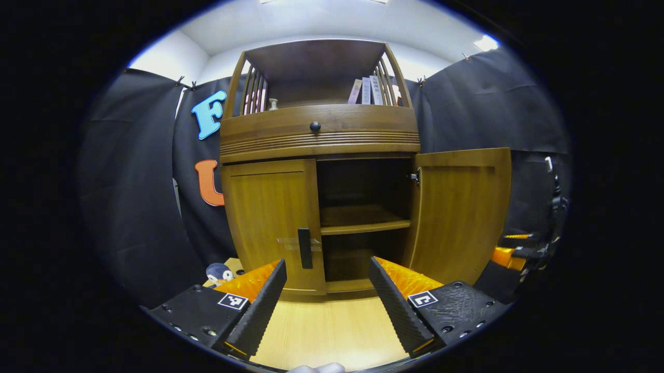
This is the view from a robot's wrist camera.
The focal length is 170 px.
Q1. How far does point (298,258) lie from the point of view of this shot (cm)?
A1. Approximately 43 cm.

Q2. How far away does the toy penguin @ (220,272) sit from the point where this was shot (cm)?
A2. Approximately 39 cm.

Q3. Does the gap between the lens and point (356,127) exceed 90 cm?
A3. No.

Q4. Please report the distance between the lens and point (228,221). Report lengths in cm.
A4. Approximately 40 cm.

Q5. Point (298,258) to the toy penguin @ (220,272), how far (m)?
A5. Approximately 0.28 m.

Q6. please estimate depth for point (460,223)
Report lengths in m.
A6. Approximately 0.24 m.

